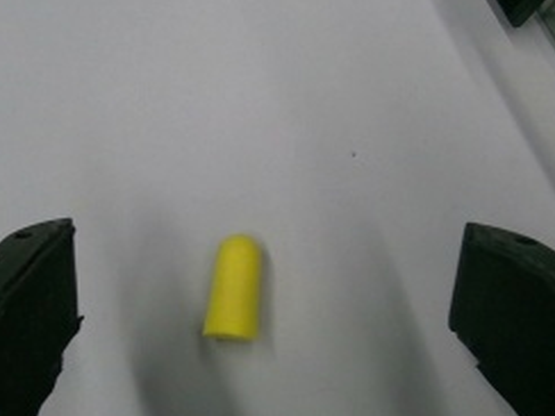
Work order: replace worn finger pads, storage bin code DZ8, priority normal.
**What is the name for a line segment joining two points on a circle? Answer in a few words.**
A chord

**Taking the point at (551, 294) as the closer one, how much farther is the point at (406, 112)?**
Approximately 65 mm.

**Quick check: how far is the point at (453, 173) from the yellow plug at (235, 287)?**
They're about 64 mm apart.

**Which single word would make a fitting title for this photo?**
Earplug

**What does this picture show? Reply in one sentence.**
A small yellow, round-tipped cylinder that looks like a foam earplug lies on a pale surface between two dark gripper fingers.

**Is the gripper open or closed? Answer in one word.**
Open

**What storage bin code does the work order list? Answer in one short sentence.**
The storage bin code is DZ8.

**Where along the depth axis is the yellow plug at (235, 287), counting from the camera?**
112 mm from the camera.

